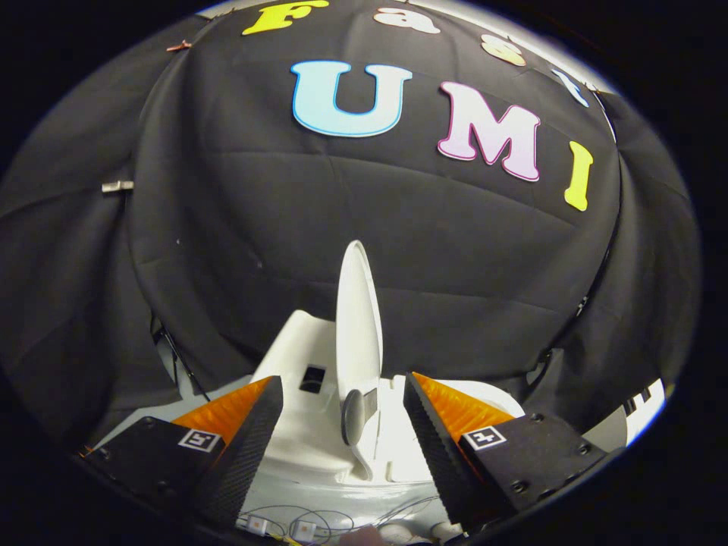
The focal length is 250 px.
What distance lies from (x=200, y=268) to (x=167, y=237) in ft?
0.56

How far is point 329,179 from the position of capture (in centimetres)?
60.2

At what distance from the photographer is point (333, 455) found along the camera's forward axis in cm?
23.4

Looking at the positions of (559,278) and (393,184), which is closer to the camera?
(393,184)

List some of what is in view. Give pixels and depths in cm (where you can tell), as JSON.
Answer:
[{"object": "toilet tank", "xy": [302, 341], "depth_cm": 44.9}, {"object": "lid", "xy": [359, 318]}]

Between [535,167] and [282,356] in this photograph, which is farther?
[535,167]

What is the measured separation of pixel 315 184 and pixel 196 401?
112.3 cm

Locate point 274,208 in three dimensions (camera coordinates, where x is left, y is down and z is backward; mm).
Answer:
(236, -203, -618)

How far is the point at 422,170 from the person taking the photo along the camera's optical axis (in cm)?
60.6

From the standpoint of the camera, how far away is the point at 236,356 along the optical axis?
0.84m

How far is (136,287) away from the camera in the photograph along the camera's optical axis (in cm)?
59.5

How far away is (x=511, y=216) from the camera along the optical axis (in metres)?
0.67

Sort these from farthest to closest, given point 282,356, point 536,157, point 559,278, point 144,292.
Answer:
point 559,278 → point 144,292 → point 536,157 → point 282,356

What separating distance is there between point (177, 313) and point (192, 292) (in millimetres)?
122

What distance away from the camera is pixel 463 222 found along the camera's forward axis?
67.1 cm

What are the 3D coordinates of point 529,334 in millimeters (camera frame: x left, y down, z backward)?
(-722, 292, -870)

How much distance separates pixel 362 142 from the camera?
1.861 ft

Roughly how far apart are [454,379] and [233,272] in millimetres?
998
